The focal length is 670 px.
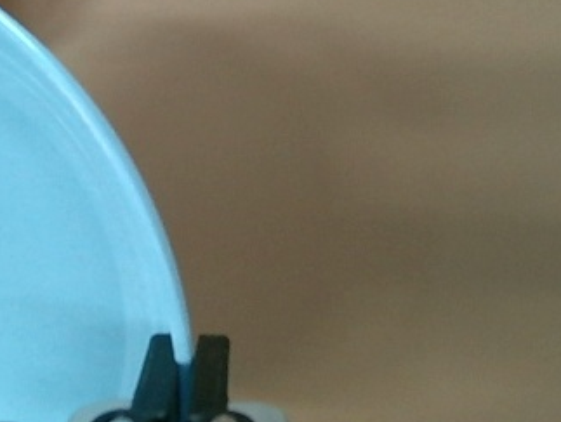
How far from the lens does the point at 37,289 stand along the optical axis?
16.8cm

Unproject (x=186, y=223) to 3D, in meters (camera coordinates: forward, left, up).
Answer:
(0.359, 0.050, -0.006)

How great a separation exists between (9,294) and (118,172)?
0.175ft

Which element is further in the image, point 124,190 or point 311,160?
point 311,160

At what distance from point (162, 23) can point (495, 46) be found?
0.534 feet

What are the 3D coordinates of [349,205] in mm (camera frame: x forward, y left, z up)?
(350, -35, 3)

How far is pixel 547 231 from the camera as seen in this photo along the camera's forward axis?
1.144ft

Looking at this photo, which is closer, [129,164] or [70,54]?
[129,164]

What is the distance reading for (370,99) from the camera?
1.089 feet

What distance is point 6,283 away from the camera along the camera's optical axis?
0.17m

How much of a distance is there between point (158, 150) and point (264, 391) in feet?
0.48

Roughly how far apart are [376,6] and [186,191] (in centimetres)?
13.5

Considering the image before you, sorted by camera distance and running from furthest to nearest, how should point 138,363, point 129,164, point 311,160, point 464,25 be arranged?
point 311,160, point 464,25, point 138,363, point 129,164

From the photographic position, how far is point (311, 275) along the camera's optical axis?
36.4cm

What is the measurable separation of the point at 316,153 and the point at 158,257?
20.4cm

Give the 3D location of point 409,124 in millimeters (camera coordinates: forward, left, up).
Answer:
(335, -63, 43)

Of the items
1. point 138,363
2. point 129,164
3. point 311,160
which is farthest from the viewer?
point 311,160

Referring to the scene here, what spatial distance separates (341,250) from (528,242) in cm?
9.4

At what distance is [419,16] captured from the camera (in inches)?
12.53

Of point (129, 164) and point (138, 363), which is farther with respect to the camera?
point (138, 363)

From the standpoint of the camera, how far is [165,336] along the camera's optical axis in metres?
0.16

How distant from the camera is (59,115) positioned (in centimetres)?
14.6

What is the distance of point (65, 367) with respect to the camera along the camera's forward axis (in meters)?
0.17
